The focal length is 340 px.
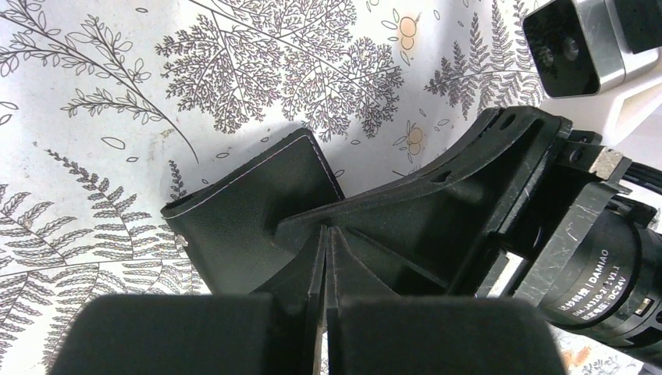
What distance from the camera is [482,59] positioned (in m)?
0.207

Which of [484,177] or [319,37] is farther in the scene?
[319,37]

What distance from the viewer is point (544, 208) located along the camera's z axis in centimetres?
12.6

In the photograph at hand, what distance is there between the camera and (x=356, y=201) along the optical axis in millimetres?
148

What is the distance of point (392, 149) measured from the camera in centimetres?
19.7

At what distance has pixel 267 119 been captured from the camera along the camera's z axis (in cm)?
16.1

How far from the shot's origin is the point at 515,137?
123 mm

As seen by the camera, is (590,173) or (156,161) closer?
(590,173)

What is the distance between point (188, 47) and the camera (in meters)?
0.139

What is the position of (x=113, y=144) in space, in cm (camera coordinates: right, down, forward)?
(-9.1, -1.9, 13.8)

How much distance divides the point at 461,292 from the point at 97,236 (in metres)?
0.155

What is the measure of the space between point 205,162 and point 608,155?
0.155 metres

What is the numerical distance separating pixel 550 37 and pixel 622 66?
3.4cm

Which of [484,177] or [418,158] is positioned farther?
[418,158]

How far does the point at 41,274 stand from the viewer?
0.457 ft

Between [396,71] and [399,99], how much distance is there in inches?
0.60

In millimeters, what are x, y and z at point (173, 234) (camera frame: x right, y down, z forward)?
(-75, 21, 158)
